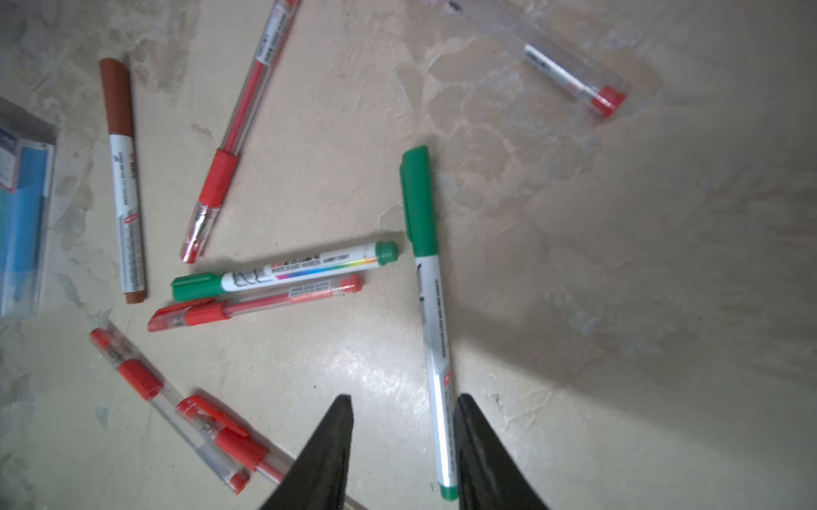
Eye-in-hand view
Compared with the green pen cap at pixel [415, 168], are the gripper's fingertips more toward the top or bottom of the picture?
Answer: Bottom
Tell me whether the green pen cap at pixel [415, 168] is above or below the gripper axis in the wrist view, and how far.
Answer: Up: 6.3 centimetres
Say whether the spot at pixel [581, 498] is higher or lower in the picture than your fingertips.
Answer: Lower
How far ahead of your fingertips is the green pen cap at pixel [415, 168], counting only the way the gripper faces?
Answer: 5.9 centimetres
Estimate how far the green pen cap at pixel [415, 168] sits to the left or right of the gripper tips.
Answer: Right: 0.4 centimetres
